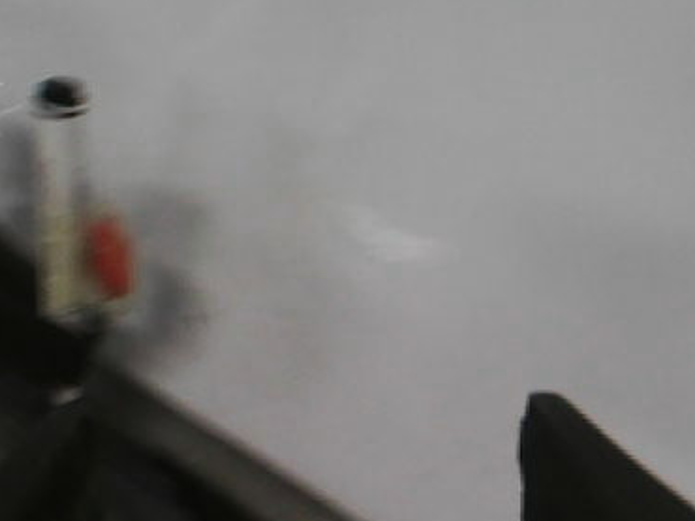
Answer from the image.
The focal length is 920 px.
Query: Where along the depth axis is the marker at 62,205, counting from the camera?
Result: Roughly 0.280 metres
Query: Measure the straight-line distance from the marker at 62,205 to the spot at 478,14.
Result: Roughly 0.146 metres
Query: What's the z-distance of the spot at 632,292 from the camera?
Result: Roughly 0.269 metres
